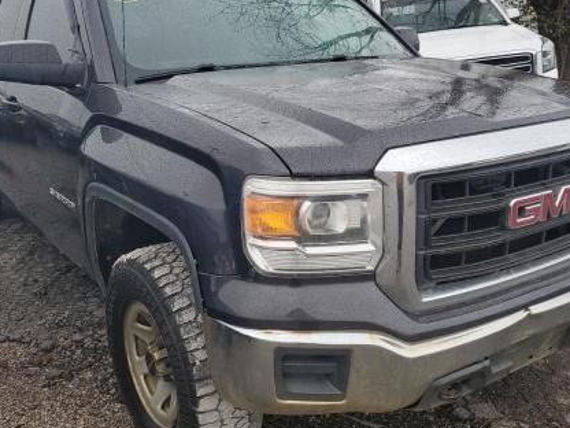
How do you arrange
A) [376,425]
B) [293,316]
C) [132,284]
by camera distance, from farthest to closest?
[376,425]
[132,284]
[293,316]

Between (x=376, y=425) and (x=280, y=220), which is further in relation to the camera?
(x=376, y=425)

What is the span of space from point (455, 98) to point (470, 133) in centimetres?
40

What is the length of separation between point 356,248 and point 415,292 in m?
0.23

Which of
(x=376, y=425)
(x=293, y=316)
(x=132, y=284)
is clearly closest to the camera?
(x=293, y=316)

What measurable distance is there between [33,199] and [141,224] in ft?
4.08

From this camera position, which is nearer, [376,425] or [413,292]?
[413,292]

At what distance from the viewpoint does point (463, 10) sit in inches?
337

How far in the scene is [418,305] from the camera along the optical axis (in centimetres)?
201

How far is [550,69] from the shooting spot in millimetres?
7758

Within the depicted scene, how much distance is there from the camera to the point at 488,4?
8.70m

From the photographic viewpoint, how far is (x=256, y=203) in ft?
6.36

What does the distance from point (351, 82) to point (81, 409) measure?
173 cm

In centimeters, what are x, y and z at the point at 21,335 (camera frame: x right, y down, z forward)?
(-133, 61, 356)

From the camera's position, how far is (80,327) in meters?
3.62

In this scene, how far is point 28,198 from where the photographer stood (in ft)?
12.1

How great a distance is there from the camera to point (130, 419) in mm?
2764

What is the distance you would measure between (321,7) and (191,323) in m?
2.04

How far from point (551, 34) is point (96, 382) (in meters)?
9.90

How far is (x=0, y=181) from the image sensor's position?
412cm

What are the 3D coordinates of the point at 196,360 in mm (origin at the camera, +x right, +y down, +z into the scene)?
(-273, 451, 2167)

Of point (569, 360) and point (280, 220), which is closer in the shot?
point (280, 220)

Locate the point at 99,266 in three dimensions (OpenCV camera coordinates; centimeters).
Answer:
(-77, 22, 289)
